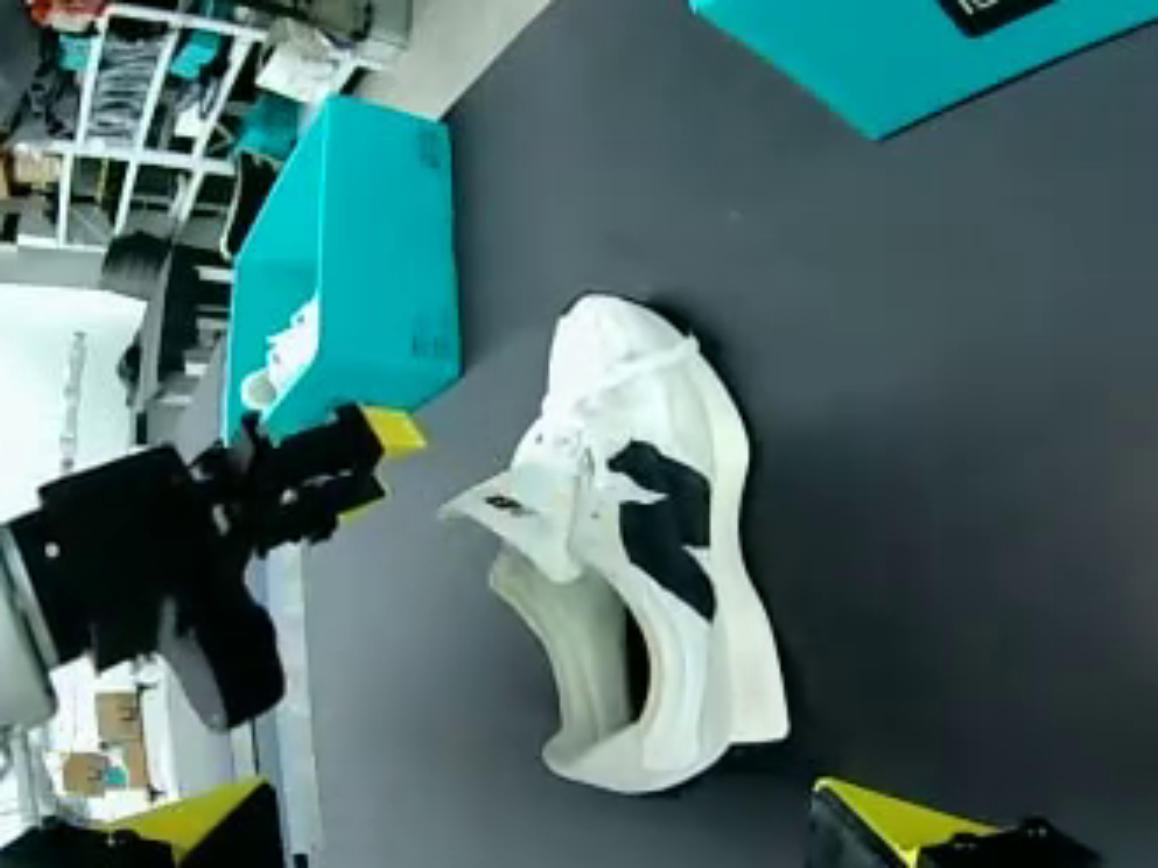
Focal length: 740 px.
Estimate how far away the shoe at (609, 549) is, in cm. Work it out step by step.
Physical span ~ 13.6 cm
Opposite edges: (502, 594), (738, 496)
Span in the image = sqrt((738 - 502)**2 + (594 - 496)**2) = 256 px
Distance = focal length * physical span / span in the image = 740 * 13.6 / 256 = 39.3 cm
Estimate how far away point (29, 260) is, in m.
3.945
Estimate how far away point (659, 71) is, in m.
0.448
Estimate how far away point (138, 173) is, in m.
3.722
